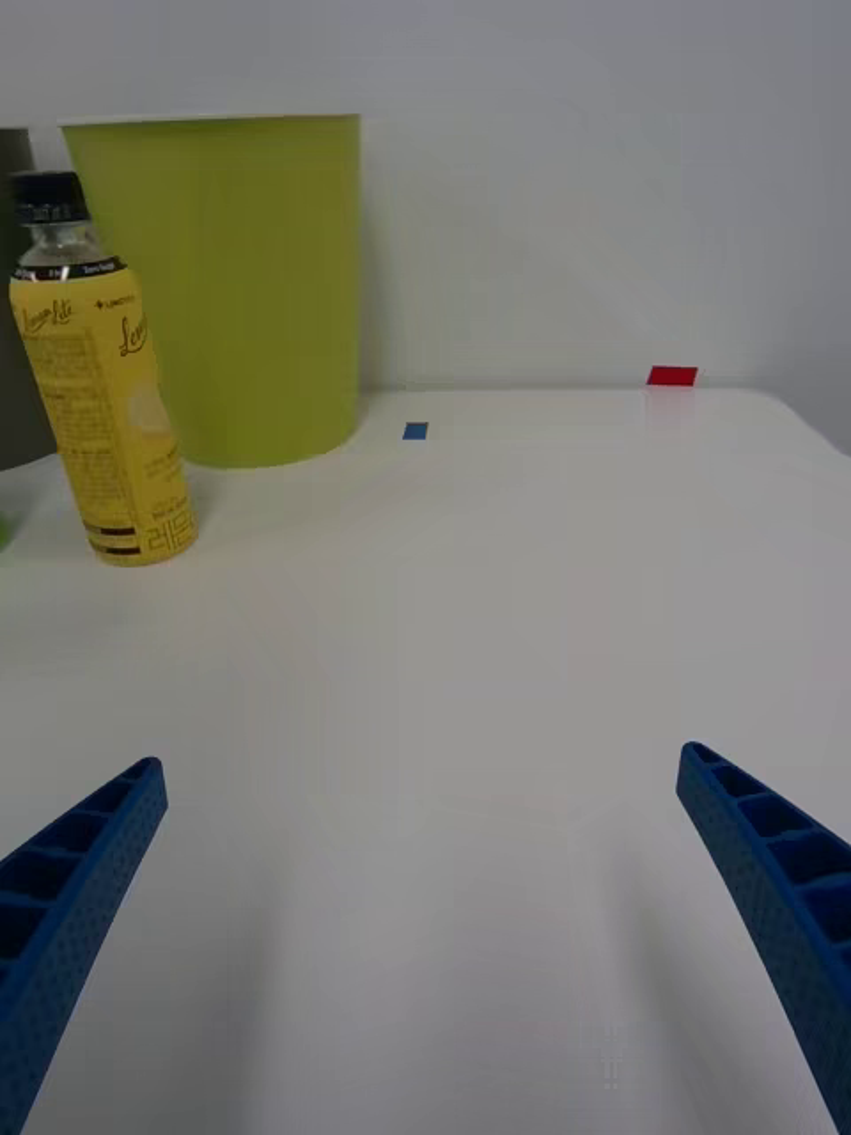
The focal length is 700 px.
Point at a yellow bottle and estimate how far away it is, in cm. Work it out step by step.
Location: (105, 382)
Opposite edges: (36, 180), (160, 561)
Apparent size = √((160 − 36)² + (561 − 180)²) = 401 px
Actual size ≈ 20.5 cm
Depth = focal length × actual size / apparent size = 700 × 20.5 / 401 = 35.8 cm
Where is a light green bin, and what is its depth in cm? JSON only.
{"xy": [222, 286], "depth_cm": 45.7}
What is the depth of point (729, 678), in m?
0.325
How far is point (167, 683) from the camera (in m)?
0.332
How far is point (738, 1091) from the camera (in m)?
0.188
